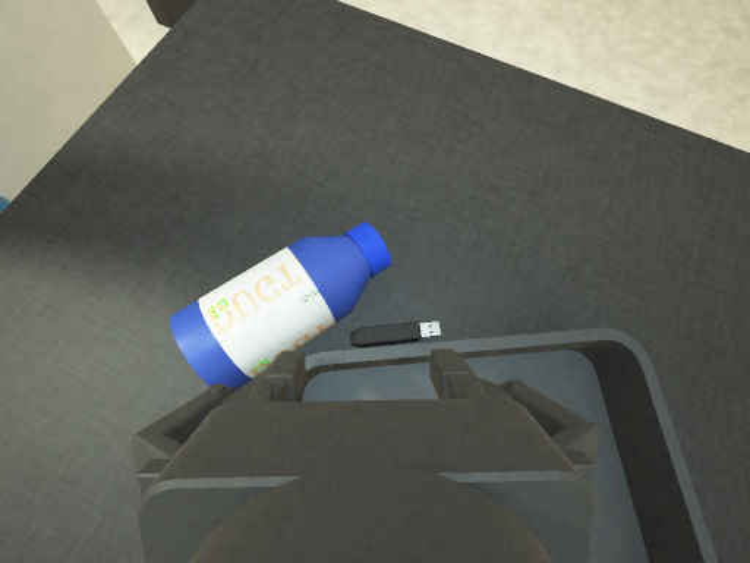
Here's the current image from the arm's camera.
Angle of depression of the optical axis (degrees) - 71 degrees
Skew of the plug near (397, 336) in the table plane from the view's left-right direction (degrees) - 7 degrees
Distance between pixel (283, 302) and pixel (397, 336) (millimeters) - 69 millimeters
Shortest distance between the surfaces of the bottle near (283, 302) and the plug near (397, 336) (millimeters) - 10 millimeters
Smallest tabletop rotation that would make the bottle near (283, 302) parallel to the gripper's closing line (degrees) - 35 degrees
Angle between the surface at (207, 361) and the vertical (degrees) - 62 degrees
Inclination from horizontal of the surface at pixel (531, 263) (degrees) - 0 degrees
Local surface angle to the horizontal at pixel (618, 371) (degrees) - 90 degrees
